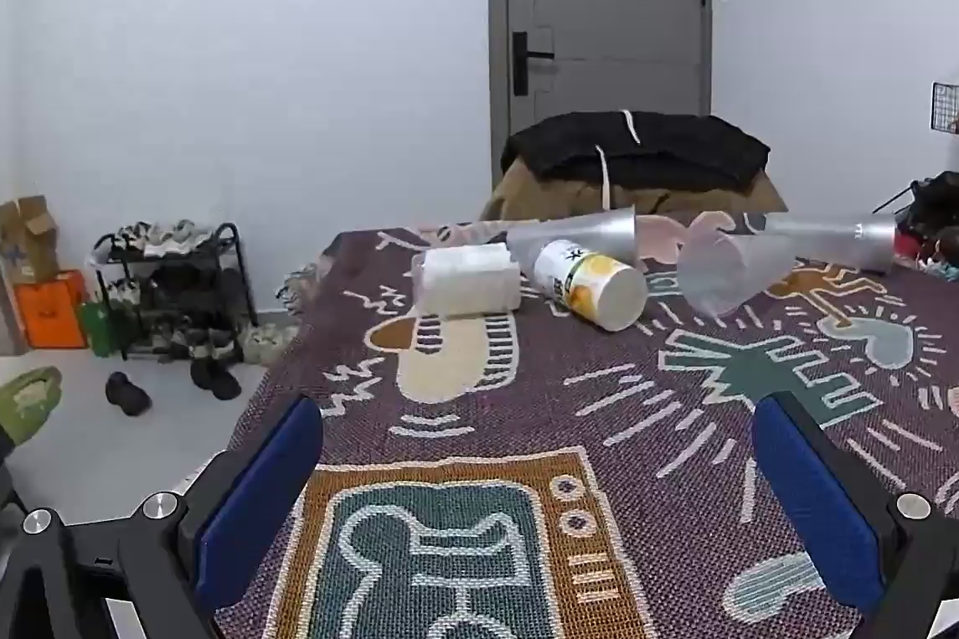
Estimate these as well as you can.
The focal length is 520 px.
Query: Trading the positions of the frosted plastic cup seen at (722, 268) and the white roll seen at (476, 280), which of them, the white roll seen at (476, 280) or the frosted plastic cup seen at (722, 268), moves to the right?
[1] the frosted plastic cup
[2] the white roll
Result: 2
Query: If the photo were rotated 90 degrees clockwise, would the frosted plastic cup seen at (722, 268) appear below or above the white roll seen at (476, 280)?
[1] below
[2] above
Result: 1
